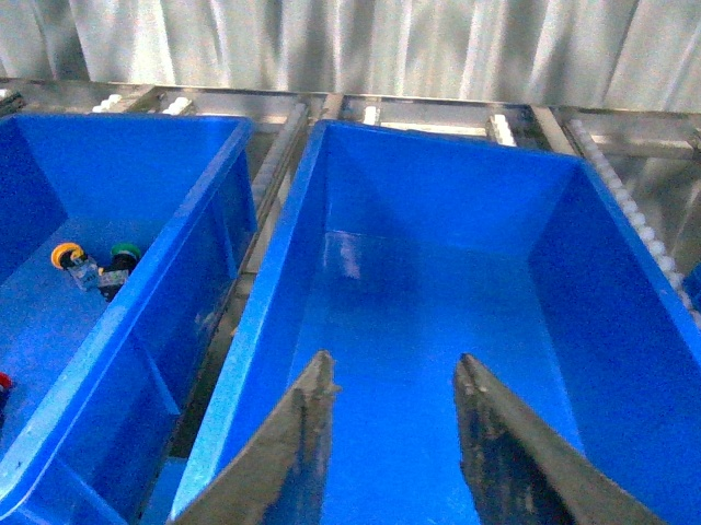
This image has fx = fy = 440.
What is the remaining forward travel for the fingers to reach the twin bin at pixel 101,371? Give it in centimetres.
The twin bin at pixel 101,371: 13.0cm.
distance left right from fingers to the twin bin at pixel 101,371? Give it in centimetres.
Maybe 16.7cm left.
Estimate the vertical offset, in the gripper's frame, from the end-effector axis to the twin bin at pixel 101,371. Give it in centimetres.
Shift 12.6cm down.
